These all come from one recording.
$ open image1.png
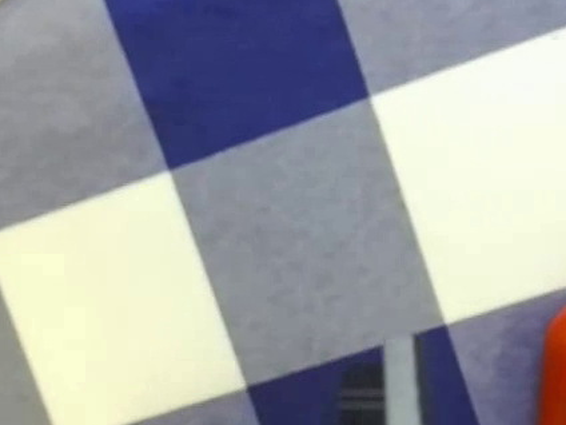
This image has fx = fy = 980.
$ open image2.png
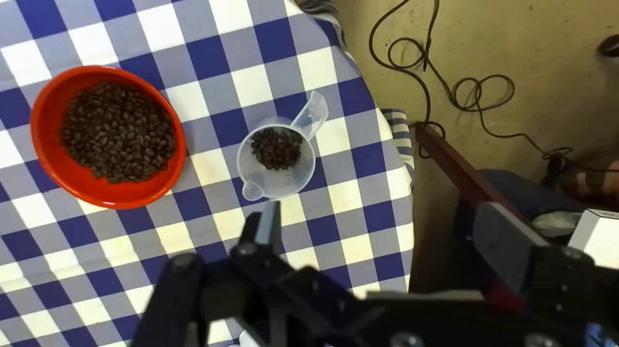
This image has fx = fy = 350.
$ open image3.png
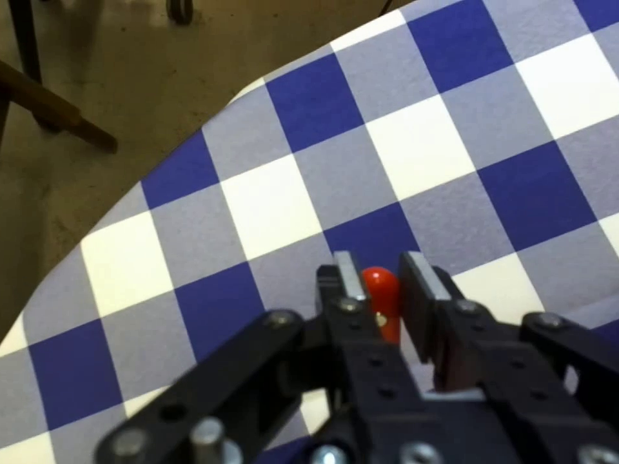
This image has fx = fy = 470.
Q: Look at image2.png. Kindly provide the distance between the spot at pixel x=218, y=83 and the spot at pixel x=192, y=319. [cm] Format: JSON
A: {"value_cm": 37.5}
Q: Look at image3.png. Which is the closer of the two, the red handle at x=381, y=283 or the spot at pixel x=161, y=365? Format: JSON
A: {"value": "red handle at x=381, y=283"}
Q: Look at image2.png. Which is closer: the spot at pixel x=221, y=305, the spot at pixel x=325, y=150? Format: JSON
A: {"value": "spot at pixel x=221, y=305"}
